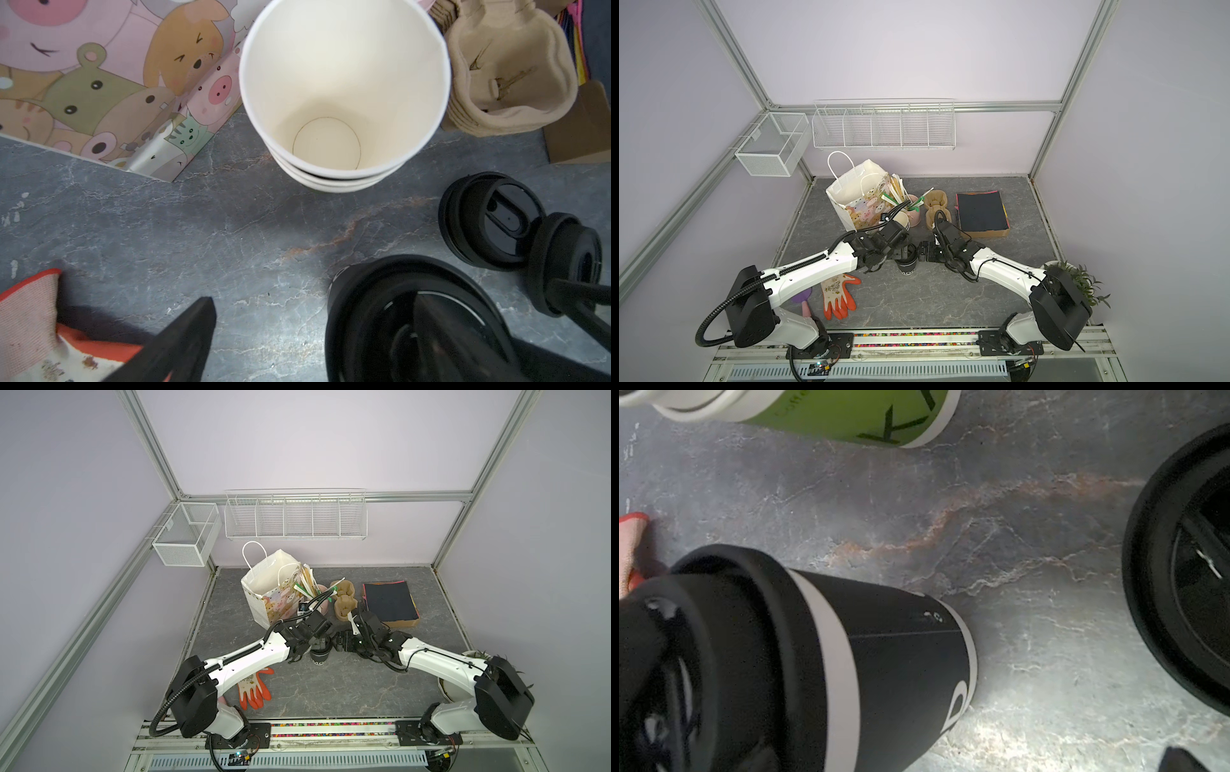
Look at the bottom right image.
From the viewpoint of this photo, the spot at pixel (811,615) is 11 centimetres away.
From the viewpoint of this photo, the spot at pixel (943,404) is 20 centimetres away.
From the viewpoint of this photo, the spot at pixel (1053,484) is 18 centimetres away.
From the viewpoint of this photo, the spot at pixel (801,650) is 10 centimetres away.
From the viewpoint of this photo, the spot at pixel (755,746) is 10 centimetres away.
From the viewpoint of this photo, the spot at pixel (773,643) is 11 centimetres away.
